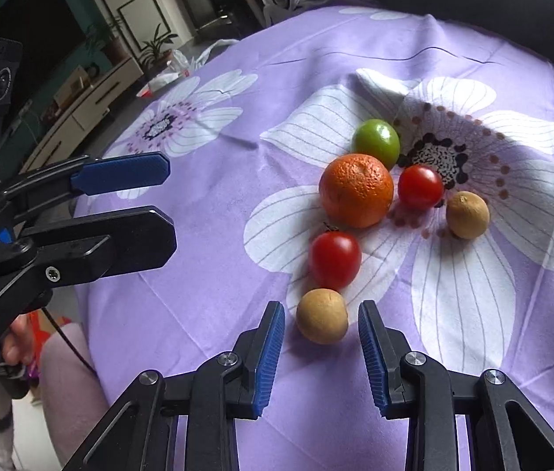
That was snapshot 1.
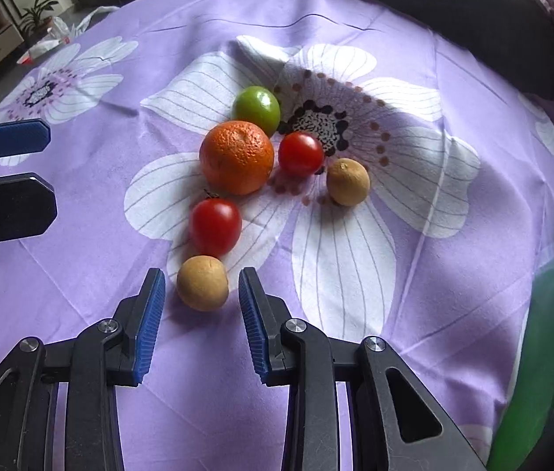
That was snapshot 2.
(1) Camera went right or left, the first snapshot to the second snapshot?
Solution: right
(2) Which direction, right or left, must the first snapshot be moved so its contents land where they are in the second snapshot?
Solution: left
